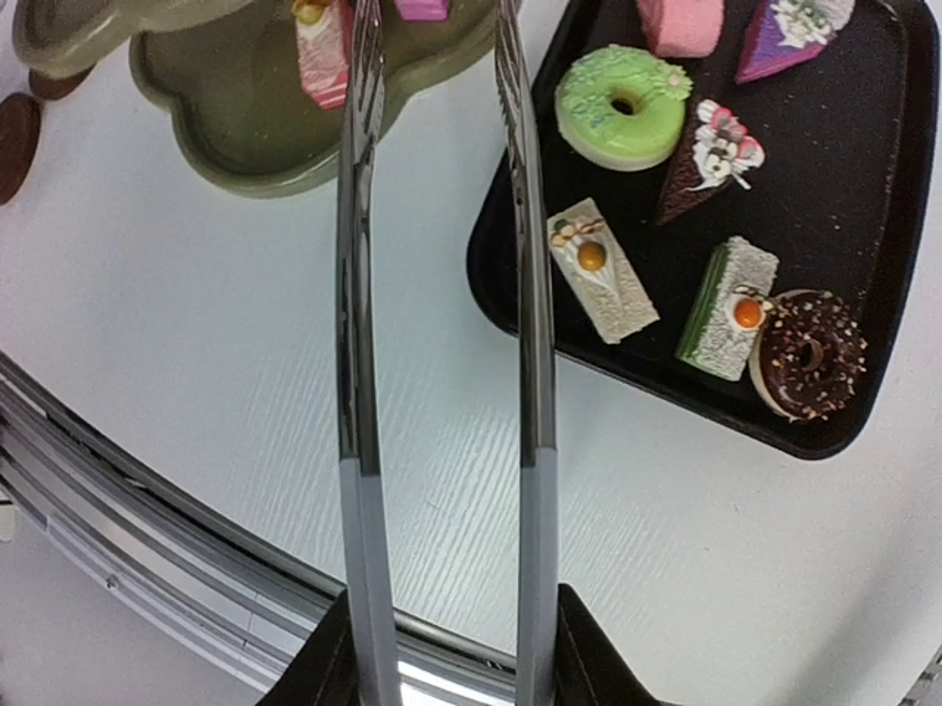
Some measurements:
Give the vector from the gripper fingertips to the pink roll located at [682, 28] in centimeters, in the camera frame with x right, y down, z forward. [11.7, -22.2, 11.7]
